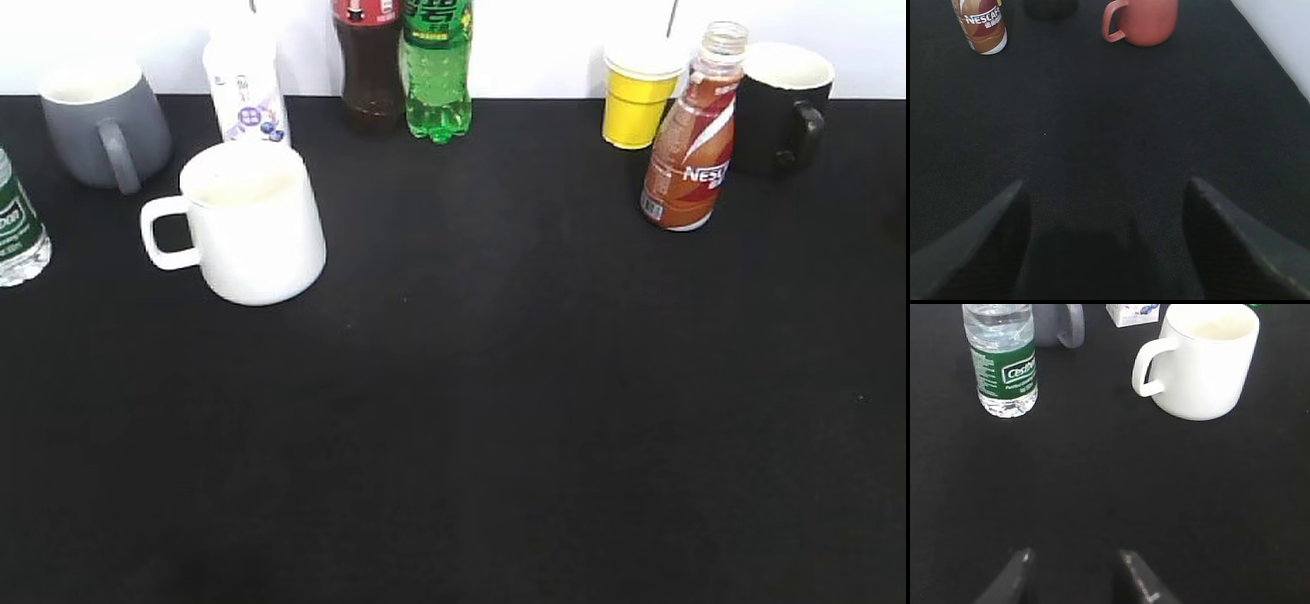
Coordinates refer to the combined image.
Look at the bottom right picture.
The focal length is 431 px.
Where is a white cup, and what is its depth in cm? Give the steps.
Location: (1205, 353)
Endpoints: (1151, 340), (1247, 372)
Apparent size = √((1247 - 1151)² + (372 - 340)²) = 101 px
Real size ≈ 9.4 cm
Distance = focal length × real size / apparent size = 431 × 9.4 / 101 = 40.1 cm
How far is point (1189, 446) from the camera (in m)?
0.390
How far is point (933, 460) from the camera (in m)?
0.378
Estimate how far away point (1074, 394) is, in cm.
44.0
